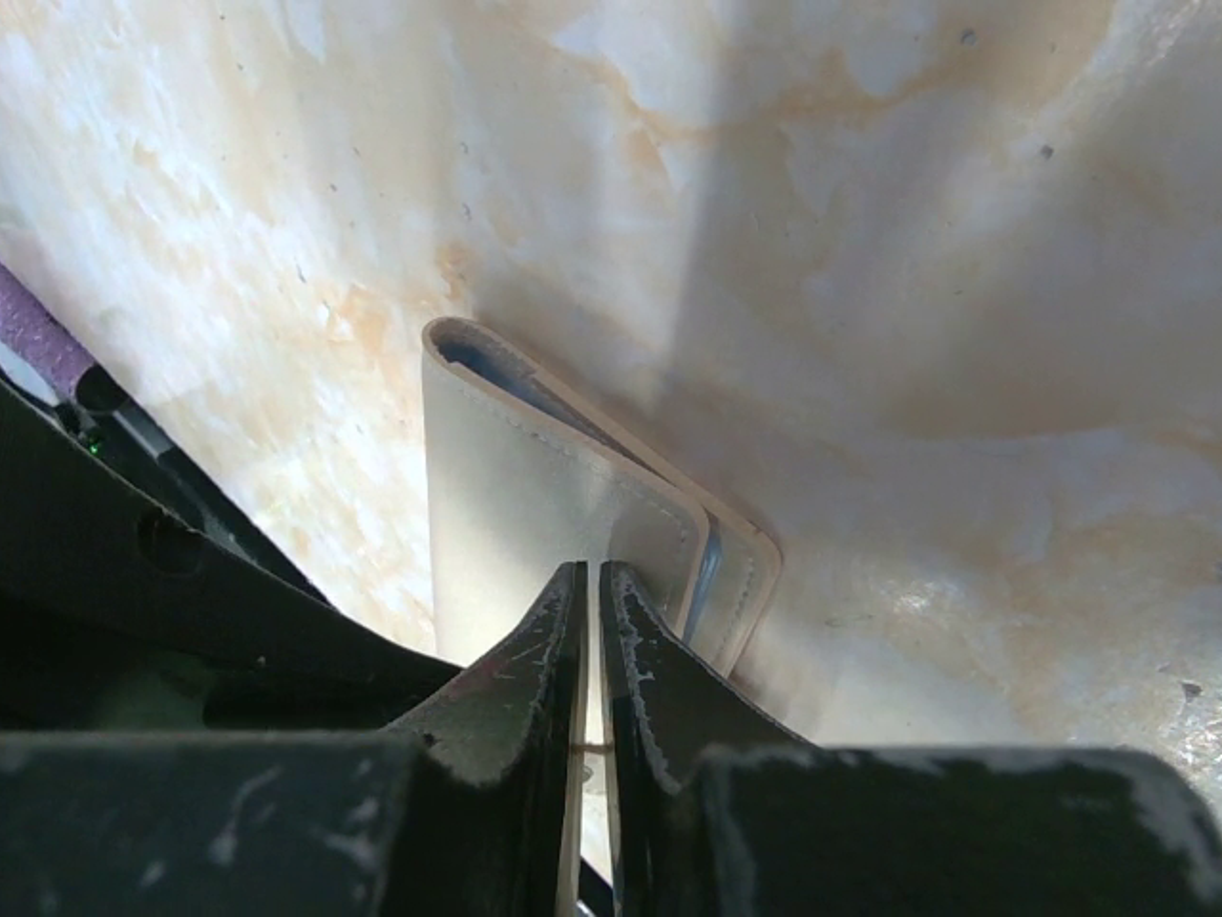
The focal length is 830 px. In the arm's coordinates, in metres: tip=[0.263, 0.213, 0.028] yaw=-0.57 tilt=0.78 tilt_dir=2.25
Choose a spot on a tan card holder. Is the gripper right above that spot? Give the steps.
Tan card holder: pixel (524, 480)
Where the gripper would land: (656, 533)
Offset right in the image ≈ -0.021 m
Offset up in the image ≈ 0.009 m
Image right, in the arm's axes = (cos(yaw), sin(yaw)) = (cos(-0.57), sin(-0.57)) = (0.842, -0.540)
Image up, in the arm's axes = (-sin(yaw), cos(yaw)) = (0.540, 0.842)
Move = offset right × image right + offset up × image up = -0.021 × (0.842, -0.540) + 0.009 × (0.540, 0.842) = (-0.013, 0.019) m
New position = tip + move = (0.263, 0.213) + (-0.013, 0.019) = (0.250, 0.232) m
Length of the move = √((-0.013)² + 0.019²) = 0.023 m
Lined up (within 0.02 m)? 0.023 ≥ 0.02, so no
